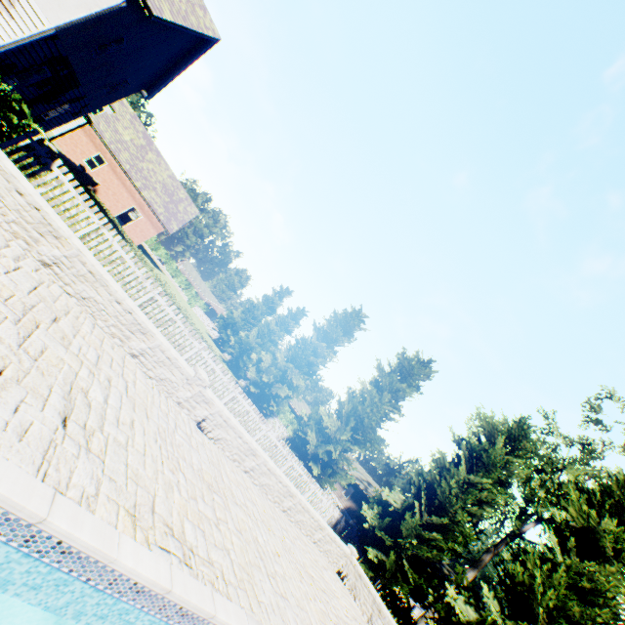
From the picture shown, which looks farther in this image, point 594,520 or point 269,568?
point 594,520

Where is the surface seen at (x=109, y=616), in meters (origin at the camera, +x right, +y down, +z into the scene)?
(-2.08, 3.12, 3.21)

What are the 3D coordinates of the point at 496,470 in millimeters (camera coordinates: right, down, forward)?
(9287, 7957, 15766)

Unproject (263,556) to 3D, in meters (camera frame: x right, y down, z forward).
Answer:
(-1.03, 5.11, 6.55)

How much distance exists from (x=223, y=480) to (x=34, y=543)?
5.15 m

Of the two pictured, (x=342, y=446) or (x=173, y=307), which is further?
(x=342, y=446)

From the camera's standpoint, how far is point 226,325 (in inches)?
1580

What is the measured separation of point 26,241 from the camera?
5891mm

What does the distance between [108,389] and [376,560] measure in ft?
51.0

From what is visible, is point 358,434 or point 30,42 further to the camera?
point 358,434

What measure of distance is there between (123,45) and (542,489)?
112ft

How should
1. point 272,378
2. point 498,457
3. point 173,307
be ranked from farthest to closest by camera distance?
point 272,378, point 498,457, point 173,307

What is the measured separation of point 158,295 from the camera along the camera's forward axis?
10266mm

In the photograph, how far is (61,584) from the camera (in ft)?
9.48

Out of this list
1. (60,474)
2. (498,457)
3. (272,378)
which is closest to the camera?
(60,474)

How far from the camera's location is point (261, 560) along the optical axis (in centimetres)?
632

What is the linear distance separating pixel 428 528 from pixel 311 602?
10.7 meters

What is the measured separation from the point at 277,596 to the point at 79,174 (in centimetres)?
2489

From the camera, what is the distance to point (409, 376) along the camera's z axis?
21000 millimetres

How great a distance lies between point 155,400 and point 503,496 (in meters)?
15.7

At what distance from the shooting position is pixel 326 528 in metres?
12.0

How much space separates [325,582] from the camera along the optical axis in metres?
9.80

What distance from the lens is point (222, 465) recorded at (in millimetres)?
8180
